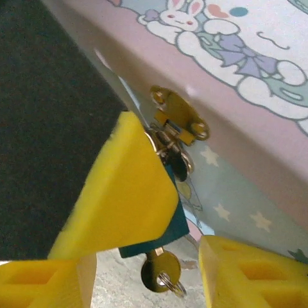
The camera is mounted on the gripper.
Can you see if the tin at column 285, row 160 is left of the fingertips?
No
Gripper needs to face the padlock at column 173, row 221. What's the shift across and up/down?
Right by 0.01 m and up by 0.02 m
The tin at column 285, row 160 — depth?
About 0.05 m
how far the key at column 160, row 269 from gripper fingers
About 0.01 m
What's the range from the camera to the padlock at column 173, row 221?
About 0.08 m
